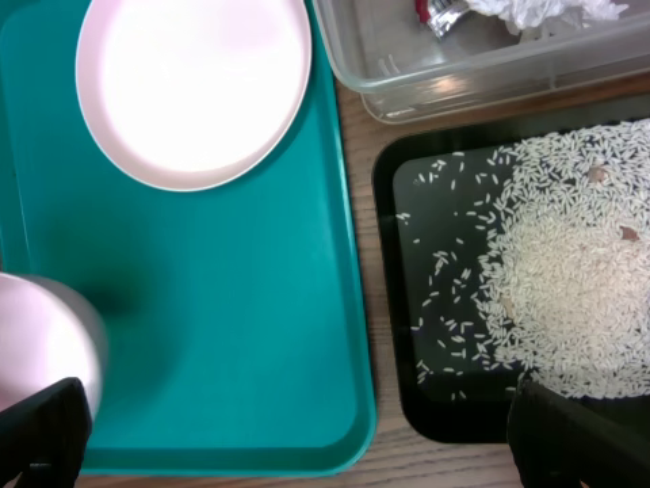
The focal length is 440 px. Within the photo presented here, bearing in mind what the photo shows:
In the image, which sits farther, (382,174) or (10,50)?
(10,50)

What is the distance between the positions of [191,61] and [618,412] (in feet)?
1.239

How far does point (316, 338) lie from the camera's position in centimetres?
32.1

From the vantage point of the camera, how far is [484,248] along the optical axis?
0.295m

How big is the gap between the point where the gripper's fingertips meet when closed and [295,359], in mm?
237

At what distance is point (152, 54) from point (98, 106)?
6.0 centimetres

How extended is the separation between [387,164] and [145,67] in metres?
0.205

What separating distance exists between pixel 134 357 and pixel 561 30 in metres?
0.369

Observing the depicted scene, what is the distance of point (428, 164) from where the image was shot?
29.9 centimetres

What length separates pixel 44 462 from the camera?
7.7 centimetres

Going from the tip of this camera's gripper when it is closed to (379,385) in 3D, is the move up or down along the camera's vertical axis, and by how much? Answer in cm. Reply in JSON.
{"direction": "down", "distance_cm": 6.6}

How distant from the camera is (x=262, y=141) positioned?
1.048 feet

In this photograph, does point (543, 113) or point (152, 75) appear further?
point (152, 75)

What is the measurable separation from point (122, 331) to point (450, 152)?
289 mm

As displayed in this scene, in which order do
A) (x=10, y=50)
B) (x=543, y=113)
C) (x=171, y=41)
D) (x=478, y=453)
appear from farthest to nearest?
1. (x=10, y=50)
2. (x=171, y=41)
3. (x=478, y=453)
4. (x=543, y=113)

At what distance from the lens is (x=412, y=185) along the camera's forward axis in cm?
30.2

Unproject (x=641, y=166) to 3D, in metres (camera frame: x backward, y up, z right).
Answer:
(-0.274, 0.047, 0.189)

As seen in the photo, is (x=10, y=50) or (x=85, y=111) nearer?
(x=85, y=111)

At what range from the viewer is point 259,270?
0.327m

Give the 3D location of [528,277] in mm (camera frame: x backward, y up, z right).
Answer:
(-290, -21, 130)

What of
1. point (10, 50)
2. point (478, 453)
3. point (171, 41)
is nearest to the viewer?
point (478, 453)

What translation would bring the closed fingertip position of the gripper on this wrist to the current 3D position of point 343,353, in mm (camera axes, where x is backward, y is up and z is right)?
(-223, -44, 19)

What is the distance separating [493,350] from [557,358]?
0.125 feet

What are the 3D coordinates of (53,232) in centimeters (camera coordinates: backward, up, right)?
(-36.3, 1.0, -23.4)

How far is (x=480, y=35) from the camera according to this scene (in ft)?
0.941

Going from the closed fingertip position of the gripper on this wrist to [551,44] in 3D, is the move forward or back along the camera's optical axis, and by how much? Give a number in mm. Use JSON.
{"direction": "forward", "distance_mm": 99}

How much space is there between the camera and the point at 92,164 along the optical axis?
1.154 feet
